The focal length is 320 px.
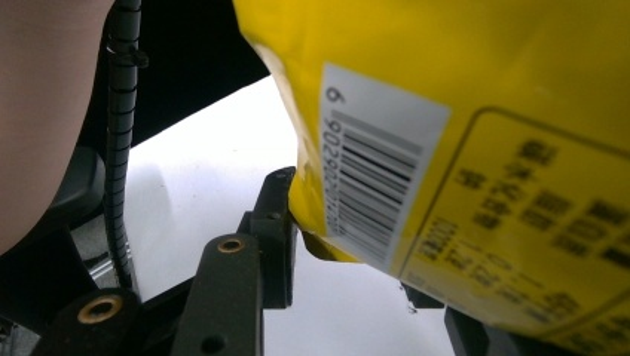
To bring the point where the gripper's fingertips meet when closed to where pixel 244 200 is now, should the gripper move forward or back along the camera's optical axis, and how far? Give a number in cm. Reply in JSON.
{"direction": "forward", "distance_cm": 16.7}

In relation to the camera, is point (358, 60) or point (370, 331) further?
point (370, 331)

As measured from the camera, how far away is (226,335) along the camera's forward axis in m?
0.052

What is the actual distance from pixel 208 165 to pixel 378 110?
301mm

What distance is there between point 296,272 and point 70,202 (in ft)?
0.556

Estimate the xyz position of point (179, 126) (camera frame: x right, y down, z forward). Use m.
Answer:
(-0.163, -0.061, 0.387)

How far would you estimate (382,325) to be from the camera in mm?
186

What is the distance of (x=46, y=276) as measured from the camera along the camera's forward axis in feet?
0.893

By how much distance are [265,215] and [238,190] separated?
209mm

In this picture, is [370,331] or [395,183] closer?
[395,183]

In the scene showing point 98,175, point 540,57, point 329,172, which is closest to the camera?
point 540,57

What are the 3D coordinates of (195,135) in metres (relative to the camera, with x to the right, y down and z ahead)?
(-0.135, -0.048, 0.365)

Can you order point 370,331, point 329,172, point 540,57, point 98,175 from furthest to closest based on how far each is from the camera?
point 98,175 → point 370,331 → point 329,172 → point 540,57

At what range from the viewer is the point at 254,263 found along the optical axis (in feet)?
0.225

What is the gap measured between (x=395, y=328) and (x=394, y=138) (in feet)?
0.552

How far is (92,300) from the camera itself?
62 millimetres

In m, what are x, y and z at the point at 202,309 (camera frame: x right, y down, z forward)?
(-0.020, 0.023, 0.057)

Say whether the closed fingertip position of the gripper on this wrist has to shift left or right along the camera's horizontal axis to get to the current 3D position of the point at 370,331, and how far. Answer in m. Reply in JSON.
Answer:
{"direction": "right", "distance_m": 0.024}

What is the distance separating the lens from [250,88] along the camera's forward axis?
40.6 centimetres

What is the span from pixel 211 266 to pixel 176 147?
0.324m

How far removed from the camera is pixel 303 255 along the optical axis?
0.230 meters

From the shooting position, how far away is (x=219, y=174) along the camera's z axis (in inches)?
12.23

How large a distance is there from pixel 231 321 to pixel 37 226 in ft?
0.825

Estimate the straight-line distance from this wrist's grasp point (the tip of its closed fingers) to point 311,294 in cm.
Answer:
12.0

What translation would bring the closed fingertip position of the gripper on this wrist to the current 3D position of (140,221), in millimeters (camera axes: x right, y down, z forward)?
(-168, 34, 182)

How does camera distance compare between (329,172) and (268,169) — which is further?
(268,169)

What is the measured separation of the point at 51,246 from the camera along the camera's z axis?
26.5cm
